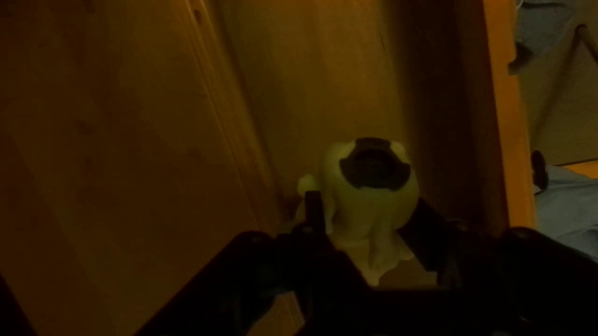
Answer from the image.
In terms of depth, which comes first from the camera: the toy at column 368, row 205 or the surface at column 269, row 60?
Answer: toy at column 368, row 205
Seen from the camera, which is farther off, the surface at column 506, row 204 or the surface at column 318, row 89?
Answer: surface at column 318, row 89
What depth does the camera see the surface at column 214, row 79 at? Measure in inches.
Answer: 7.6
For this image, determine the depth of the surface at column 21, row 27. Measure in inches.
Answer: 8.4
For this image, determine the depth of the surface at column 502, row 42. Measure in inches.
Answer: 6.9
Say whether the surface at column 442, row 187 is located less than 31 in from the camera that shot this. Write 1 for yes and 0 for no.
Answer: 1
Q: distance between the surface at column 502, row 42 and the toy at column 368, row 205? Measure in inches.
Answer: 4.5
